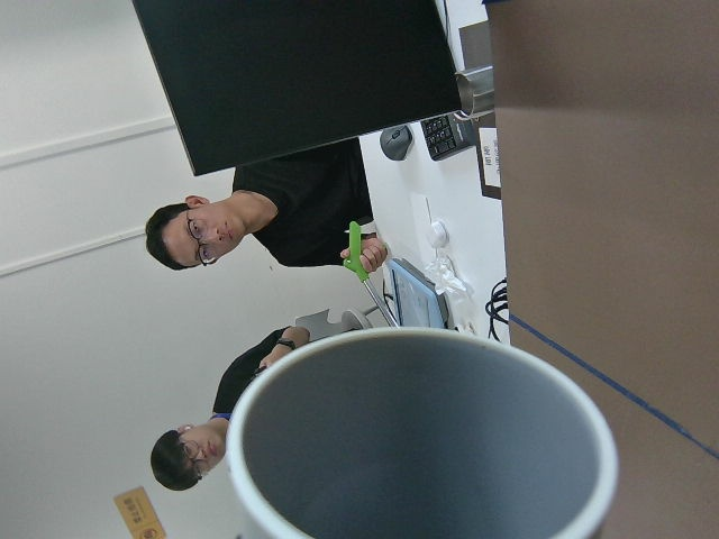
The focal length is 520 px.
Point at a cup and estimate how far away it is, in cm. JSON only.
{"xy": [383, 431], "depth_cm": 15.8}
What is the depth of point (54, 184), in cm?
208.8
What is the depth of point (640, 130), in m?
0.439
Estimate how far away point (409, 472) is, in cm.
16.2
